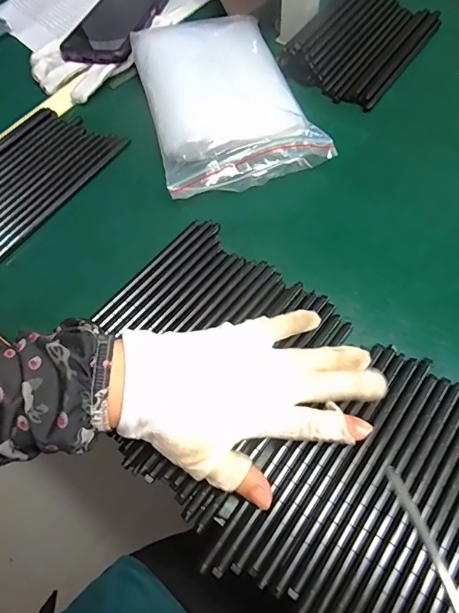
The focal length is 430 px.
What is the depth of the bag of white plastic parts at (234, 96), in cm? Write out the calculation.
Endpoints: (204, 19), (247, 189)
True size ~ 17.3 cm
Size in the image = sqrt((247 - 204)**2 + (189 - 19)**2) = 175 px
Depth = focal length * true size / size in the image = 430 * 17.3 / 175 = 42.5 cm
